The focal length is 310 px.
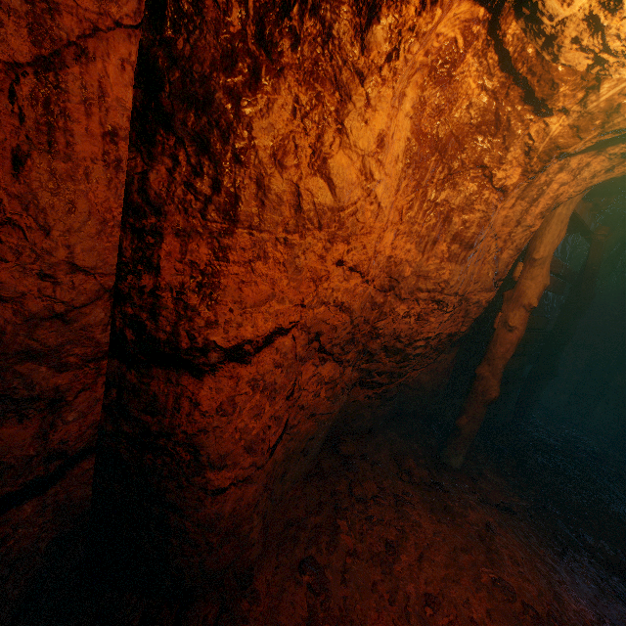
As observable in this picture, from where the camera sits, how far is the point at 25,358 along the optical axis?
152 cm

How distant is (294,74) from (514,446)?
6615 mm

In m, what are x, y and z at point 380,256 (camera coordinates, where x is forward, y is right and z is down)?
(3.12, 0.68, -0.56)

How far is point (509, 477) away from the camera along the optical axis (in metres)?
4.89

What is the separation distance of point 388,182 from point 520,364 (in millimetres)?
5056

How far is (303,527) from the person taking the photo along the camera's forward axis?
121 inches

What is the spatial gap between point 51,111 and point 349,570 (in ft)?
12.4

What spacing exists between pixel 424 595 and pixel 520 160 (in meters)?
4.09

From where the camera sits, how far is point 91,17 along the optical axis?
54.9 inches

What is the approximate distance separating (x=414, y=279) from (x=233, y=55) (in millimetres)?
2703

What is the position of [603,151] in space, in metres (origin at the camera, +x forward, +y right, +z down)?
(3.31, 3.07, -1.71)

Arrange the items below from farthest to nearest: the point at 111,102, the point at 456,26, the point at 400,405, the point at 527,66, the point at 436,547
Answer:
the point at 400,405
the point at 436,547
the point at 527,66
the point at 456,26
the point at 111,102

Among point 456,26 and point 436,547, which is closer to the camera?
point 456,26

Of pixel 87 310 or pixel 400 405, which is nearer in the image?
pixel 87 310

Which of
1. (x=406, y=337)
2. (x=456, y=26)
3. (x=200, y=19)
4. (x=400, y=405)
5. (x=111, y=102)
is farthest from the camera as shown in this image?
(x=400, y=405)

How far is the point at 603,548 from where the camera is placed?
394 centimetres

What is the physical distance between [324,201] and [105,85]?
136 cm

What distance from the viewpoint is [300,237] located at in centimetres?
233

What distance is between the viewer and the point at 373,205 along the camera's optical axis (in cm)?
269

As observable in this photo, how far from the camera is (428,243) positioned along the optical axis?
3.50 metres

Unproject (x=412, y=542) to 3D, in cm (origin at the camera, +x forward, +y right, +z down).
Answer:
(321, 102, 235)

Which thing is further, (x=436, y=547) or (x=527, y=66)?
(x=436, y=547)

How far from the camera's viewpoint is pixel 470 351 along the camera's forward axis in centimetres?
590
